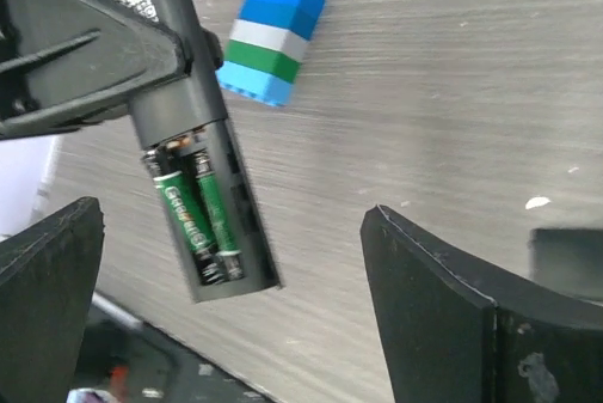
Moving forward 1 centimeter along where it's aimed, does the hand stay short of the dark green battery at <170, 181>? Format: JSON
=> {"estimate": true}
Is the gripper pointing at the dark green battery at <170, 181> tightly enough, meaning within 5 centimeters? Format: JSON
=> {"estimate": true}
